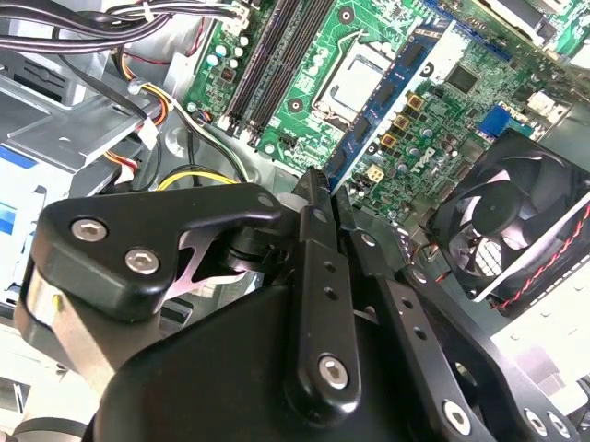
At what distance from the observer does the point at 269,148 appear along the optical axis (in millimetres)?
315

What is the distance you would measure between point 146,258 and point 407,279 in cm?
8.0

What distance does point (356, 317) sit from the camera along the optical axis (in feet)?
0.311

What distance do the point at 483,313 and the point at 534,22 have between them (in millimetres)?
174

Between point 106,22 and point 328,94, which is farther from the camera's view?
point 328,94

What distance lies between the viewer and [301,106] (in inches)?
11.71

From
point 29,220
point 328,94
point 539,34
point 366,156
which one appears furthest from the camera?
point 366,156

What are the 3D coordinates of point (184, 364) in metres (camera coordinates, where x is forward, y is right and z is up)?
(0.062, -0.019, -0.025)

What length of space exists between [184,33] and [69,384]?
0.403m

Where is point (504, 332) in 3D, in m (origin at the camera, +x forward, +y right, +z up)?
(0.209, 0.122, -0.067)

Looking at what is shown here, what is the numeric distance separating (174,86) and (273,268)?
0.234 meters

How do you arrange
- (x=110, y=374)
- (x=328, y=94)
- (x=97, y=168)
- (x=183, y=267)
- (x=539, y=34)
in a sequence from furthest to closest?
(x=328, y=94), (x=97, y=168), (x=539, y=34), (x=183, y=267), (x=110, y=374)

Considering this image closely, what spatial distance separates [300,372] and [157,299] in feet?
0.105

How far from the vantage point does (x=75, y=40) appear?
20.8 cm

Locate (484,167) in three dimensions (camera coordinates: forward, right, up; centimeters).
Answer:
(26.3, 13.8, 3.7)

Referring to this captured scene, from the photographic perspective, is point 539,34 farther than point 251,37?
No

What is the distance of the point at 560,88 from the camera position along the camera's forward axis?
0.837ft

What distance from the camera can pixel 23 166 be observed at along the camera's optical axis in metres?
0.164

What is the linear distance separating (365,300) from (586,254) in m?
0.154

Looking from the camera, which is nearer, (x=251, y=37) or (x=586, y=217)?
(x=586, y=217)

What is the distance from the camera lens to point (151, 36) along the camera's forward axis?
0.286m

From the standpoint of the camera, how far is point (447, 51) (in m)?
0.276

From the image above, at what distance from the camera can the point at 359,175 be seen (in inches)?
12.85
